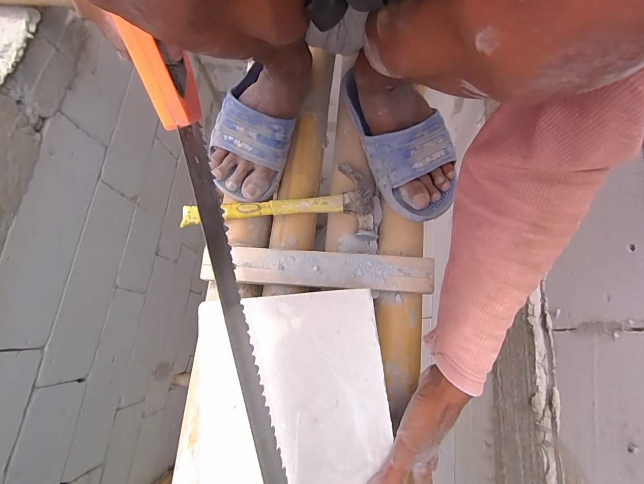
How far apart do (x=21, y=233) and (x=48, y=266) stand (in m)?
0.11

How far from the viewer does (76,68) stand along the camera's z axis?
83.4 cm

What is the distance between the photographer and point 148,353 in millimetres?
1306

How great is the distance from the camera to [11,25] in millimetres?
703

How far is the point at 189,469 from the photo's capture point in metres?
0.39

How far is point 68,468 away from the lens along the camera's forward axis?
955 mm

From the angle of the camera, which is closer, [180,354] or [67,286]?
[67,286]

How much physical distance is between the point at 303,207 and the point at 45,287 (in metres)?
0.79

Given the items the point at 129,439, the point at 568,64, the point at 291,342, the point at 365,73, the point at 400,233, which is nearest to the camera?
the point at 568,64

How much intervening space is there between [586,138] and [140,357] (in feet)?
4.79

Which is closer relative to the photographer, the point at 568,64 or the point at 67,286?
the point at 568,64

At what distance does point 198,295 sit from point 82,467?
83.8 centimetres

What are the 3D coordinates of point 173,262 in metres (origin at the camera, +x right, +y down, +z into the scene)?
(-0.673, 0.094, 1.444)

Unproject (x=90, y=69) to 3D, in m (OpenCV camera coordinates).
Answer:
(-0.639, -0.475, 0.878)

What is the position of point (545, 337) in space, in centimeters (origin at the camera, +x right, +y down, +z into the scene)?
(35.8, 15.3, 51.1)

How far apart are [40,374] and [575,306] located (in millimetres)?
1188

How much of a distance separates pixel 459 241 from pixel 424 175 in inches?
5.63

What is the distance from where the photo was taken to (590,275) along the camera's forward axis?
1.451ft

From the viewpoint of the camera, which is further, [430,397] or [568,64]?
[430,397]

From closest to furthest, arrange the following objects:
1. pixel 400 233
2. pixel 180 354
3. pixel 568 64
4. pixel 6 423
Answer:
pixel 568 64 → pixel 400 233 → pixel 6 423 → pixel 180 354

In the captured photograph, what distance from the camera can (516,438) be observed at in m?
0.54

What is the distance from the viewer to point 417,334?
16.66 inches

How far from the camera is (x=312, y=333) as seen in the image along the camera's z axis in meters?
0.35
